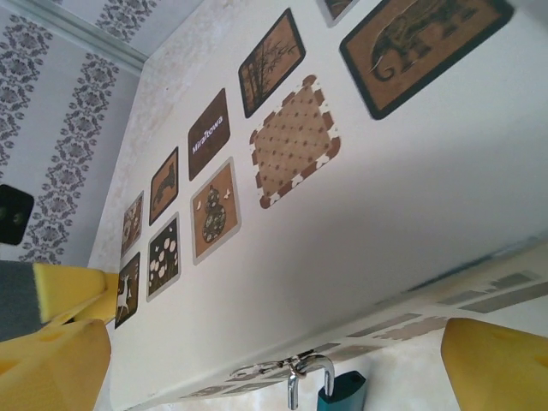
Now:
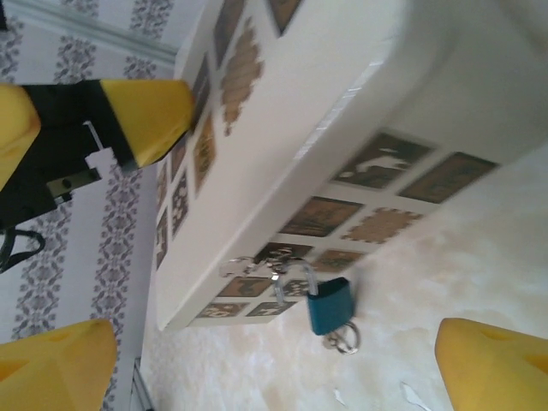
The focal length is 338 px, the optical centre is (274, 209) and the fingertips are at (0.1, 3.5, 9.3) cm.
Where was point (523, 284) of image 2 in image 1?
out of view
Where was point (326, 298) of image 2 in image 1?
[341, 401]
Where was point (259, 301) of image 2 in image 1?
[246, 383]
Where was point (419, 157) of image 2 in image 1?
[512, 285]
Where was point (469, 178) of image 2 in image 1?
[530, 297]
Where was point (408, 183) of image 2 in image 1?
[480, 300]
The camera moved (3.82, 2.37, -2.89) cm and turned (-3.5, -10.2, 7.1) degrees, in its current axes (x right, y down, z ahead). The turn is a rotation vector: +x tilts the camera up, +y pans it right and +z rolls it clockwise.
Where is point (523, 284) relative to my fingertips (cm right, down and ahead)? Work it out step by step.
In image 1: out of view, so can't triangulate
Depth by eye ≈ 11.7 cm
Right of the camera ≈ 8.8 cm
Down from the camera ≈ 2.7 cm
From the fingertips = (right, down, depth) − fingertips = (8.8, 2.7, 11.7) − (0.1, 3.5, 9.3) = (8.7, -0.8, 2.4) cm
Between the fingers? no
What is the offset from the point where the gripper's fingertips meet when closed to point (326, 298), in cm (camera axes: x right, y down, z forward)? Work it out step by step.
In image 1: (341, 401)
Lens distortion: small
Without the rotation = (341, 401) rotated by (3.5, 10.2, -7.1) degrees = (426, 371)
Parallax in x = 426 − 326 = 100 px
Pixels from centre = 426 − 274 = 152 px
Depth = (focal length × move right − pixels from centre × move ahead) / parallax = (338 × 3.82 − 152 × (-2.89)) / 100 = (1291.16 − (-439.28)) / 100 = 1730.44 / 100 = 17.3 cm
Right of the camera = (x − centre x) × depth / focal length = (326 − 274) × 17.3 / 338 = 2.7 cm
Down from the camera = (y − centre y) × depth / focal length = (298 − 209) × 17.3 / 338 = 4.6 cm
From the fingertips = (right, down, depth) − fingertips = (2.7, 4.6, 17.3) − (0.1, 3.5, 9.3) = (2.6, 1.1, 8.0) cm
Between the fingers? no
